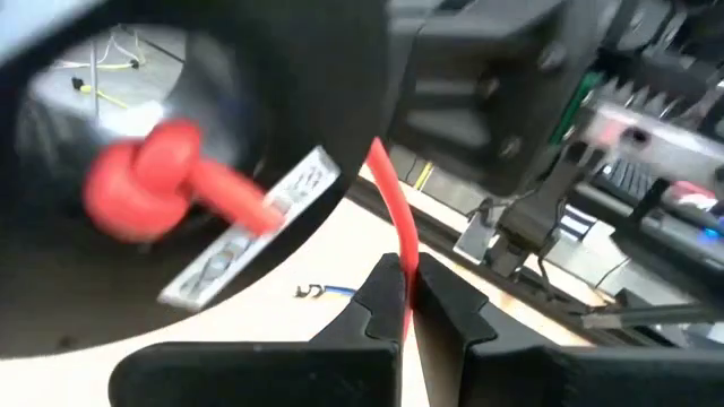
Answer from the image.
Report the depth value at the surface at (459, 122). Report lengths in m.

0.103 m

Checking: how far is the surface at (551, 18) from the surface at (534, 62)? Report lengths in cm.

1.0 cm

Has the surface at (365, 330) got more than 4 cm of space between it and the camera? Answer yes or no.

yes

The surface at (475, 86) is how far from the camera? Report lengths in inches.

3.9 in

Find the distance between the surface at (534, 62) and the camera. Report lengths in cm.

9.1 cm

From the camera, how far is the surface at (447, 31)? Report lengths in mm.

86 mm

